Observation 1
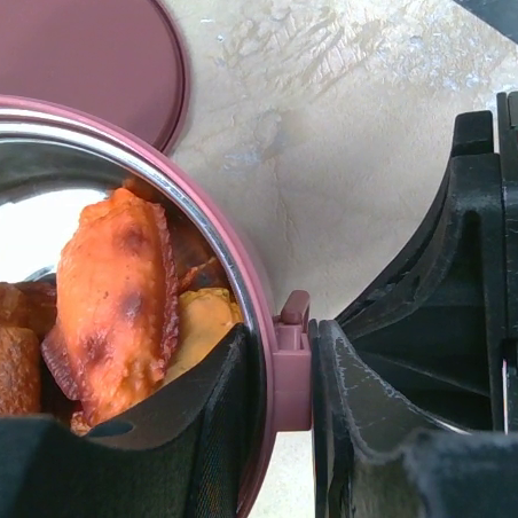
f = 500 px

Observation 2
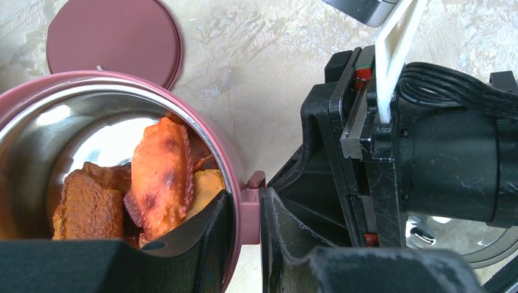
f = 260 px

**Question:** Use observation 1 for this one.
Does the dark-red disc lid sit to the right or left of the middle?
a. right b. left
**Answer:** b. left

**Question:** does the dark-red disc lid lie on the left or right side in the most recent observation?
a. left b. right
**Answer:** a. left

